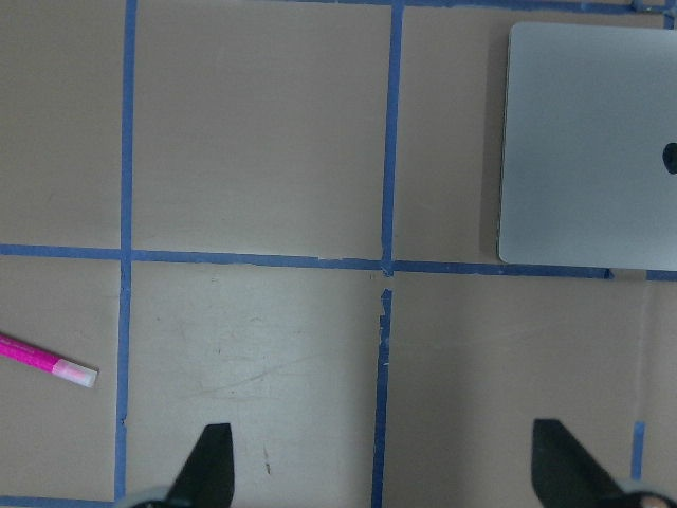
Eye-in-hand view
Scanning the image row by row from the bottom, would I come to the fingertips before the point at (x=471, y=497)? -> No.
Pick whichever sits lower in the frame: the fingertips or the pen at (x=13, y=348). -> The fingertips are lower in the frame.
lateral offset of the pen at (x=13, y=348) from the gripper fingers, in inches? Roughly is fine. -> Around 12 in left.
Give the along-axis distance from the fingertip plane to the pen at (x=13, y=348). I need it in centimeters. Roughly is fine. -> 28 cm from the fingertips.
